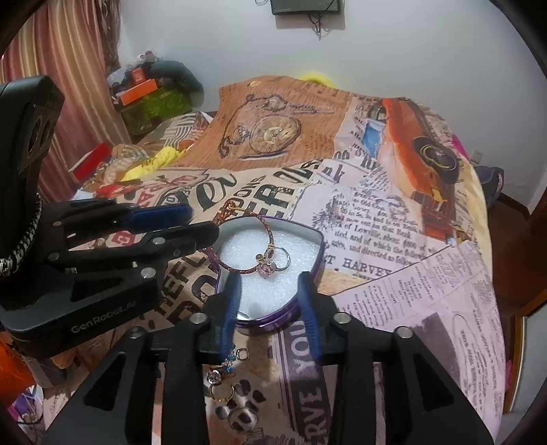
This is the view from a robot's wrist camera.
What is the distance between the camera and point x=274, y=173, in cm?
Estimated at 27.9 cm.
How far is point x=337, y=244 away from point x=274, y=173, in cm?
That's roughly 13.5 cm.
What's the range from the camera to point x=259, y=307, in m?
That's 0.143 m.
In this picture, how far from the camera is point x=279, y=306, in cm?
Approximately 14.2 cm.
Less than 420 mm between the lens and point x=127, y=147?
No.
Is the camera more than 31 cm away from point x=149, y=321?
No.
